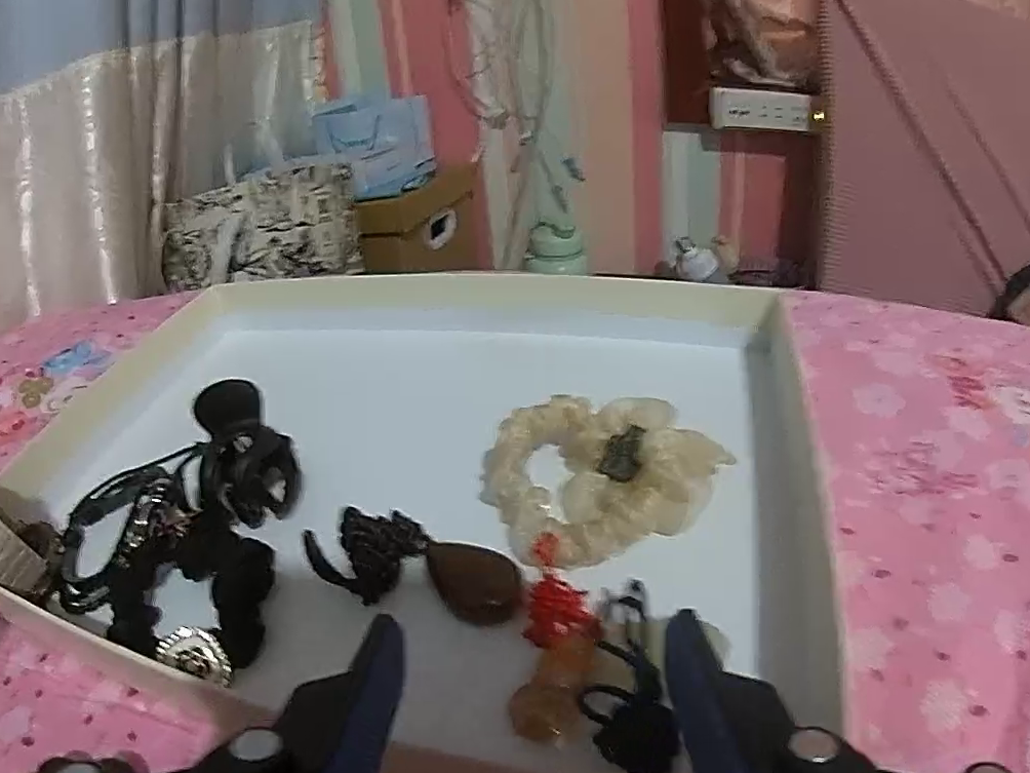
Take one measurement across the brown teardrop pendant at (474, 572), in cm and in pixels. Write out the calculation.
True size ≈ 2.4 cm
Edge pixels: (467, 622), (478, 546)
Size in the image = √((478 − 467)² + (622 − 546)²) = 77 px
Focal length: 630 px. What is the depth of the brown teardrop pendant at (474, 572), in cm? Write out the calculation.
Distance = focal length × true size ÷ size in the image = 630 × 2.4 ÷ 77 = 19.6 cm
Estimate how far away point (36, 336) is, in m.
0.426
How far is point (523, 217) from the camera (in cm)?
98.9
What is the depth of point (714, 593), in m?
0.189
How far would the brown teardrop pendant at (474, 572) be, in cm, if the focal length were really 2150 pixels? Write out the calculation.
Distance = focal length × true size ÷ size in the image = 2150 × 2.4 ÷ 77 = 67.0 cm
